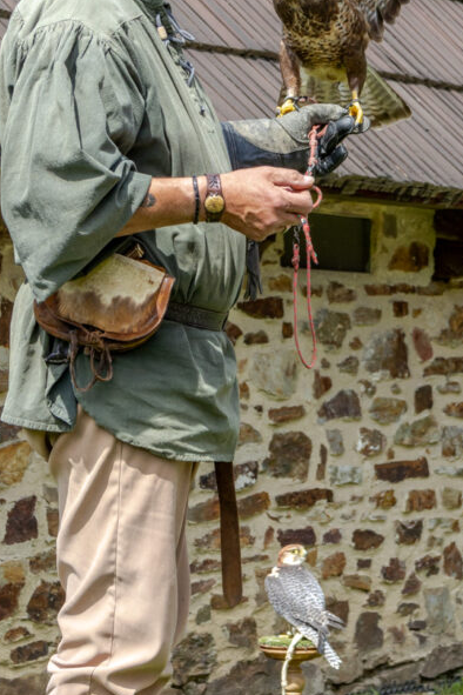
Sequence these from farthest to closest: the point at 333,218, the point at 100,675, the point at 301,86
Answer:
the point at 333,218 > the point at 301,86 > the point at 100,675

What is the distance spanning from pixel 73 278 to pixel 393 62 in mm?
7060

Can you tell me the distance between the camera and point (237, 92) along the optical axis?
33.4ft

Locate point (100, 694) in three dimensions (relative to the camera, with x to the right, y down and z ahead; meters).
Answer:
(-0.21, 0.55, 4.99)

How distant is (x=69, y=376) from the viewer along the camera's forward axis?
5198 mm

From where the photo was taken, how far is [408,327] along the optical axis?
13084 mm

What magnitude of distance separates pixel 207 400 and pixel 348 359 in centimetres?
732

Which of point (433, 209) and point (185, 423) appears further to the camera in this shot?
point (433, 209)

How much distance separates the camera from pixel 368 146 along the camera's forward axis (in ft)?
36.0

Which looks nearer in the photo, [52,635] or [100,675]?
[100,675]

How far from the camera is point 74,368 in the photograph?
5.15m

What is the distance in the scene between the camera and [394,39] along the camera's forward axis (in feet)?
40.5

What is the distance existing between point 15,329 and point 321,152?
2.18 ft

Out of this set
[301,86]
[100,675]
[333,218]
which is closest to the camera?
[100,675]

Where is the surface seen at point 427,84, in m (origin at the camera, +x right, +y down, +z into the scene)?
(0.76, -1.02, 12.13)

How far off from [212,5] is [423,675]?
3.46m

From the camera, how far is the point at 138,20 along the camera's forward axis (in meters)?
5.28

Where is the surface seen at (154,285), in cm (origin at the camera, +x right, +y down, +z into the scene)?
(-12, -10, 508)

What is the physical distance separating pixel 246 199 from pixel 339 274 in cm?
748

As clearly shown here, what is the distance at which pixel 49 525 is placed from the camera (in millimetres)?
10405

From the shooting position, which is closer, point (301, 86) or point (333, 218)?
point (301, 86)

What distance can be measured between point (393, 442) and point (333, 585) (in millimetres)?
801

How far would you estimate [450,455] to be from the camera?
13.4 meters
